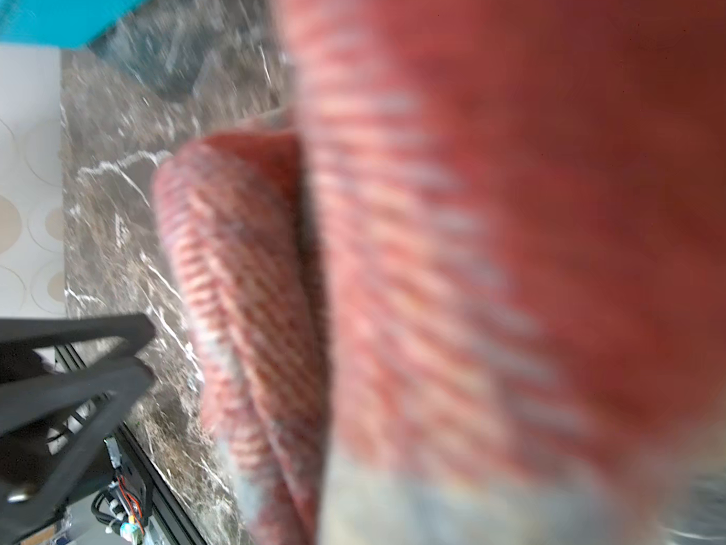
Along the camera's viewing axis, pixel x=4, y=370 is six inches out.
Between pixel x=67, y=471 and pixel x=97, y=196, the one that lies farther from the camera is pixel x=97, y=196.
The z-distance from the camera to pixel x=252, y=43 is nine inches.
The camera sees pixel x=10, y=63 at a depth of nineteen inches.
From where the picture was taken, pixel x=49, y=70 is about twenty inches away.
